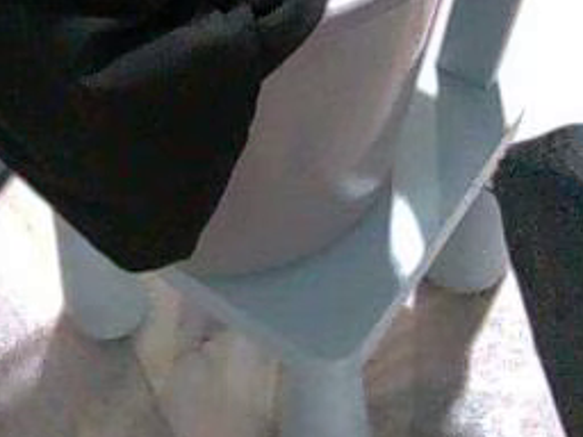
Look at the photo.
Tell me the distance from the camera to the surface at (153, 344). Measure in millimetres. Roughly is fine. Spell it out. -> nine hundred twenty-six millimetres
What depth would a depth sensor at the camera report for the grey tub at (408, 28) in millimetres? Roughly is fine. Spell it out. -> four hundred forty-eight millimetres
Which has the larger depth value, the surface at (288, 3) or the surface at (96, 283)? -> the surface at (96, 283)
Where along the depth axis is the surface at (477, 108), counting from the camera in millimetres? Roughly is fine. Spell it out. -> seven hundred twenty-nine millimetres
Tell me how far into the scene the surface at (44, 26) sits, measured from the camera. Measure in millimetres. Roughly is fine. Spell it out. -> three hundred fifty-two millimetres
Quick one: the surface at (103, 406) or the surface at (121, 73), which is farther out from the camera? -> the surface at (103, 406)
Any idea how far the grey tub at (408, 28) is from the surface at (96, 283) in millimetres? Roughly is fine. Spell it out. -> four hundred eighty-five millimetres
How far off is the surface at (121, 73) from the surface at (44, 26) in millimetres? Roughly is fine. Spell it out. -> thirty-six millimetres
